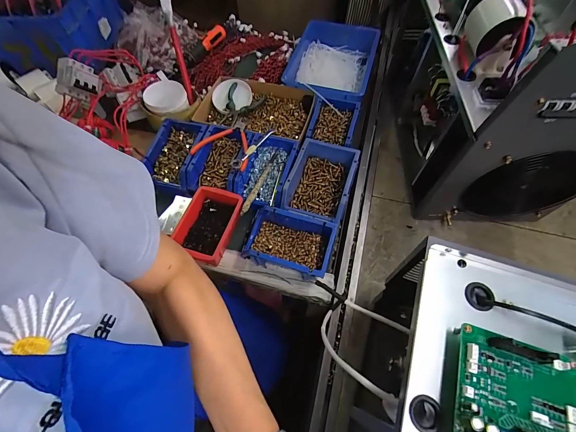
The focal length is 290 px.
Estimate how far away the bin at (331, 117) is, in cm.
67.4
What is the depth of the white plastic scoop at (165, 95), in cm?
68.0
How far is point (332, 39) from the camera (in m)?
0.751
